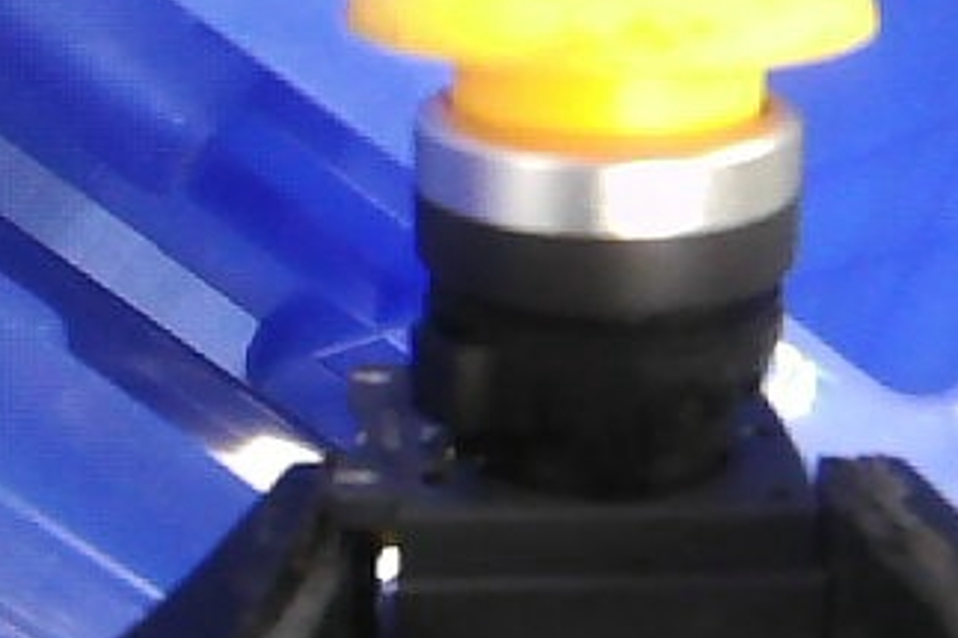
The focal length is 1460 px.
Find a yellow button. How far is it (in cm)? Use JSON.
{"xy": [588, 34], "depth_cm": 9.1}
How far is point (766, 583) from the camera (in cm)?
10.4
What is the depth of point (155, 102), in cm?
17.3
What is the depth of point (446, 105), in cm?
10.3
